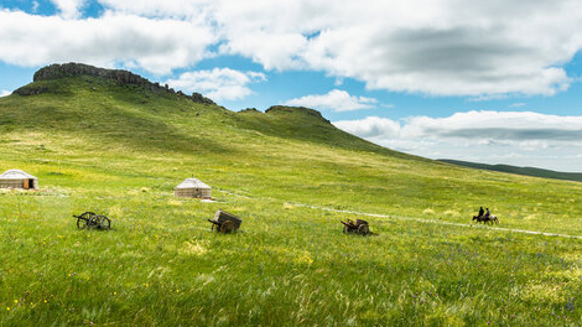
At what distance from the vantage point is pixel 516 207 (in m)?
49.2

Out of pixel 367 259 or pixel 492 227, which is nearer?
pixel 367 259

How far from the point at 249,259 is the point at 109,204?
21671 mm

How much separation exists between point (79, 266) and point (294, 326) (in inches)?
186

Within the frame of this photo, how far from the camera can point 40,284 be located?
497 centimetres

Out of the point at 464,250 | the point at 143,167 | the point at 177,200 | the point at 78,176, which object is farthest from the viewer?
the point at 143,167

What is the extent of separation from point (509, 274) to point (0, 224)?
55.4 feet

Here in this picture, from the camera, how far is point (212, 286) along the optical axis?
5873mm

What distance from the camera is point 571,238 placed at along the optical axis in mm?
21578

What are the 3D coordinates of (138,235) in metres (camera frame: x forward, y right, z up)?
(12.19, -5.67, -2.69)

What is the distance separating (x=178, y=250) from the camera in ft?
30.8

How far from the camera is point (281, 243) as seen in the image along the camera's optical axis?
13.3m

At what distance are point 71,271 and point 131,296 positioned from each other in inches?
77.3

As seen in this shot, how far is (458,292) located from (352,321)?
4.15 m

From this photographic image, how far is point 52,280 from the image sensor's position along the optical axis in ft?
17.2

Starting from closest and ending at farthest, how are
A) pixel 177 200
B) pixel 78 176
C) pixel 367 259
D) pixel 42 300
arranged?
pixel 42 300 → pixel 367 259 → pixel 177 200 → pixel 78 176

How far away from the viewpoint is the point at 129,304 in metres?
4.58

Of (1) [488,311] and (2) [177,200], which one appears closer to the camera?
(1) [488,311]

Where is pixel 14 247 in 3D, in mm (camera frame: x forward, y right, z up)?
(8029, -6974, -2111)

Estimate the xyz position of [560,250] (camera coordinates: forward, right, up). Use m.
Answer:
(16.23, 11.78, -3.88)

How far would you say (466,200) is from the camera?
54741mm

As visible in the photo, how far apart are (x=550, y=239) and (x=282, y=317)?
21312 millimetres
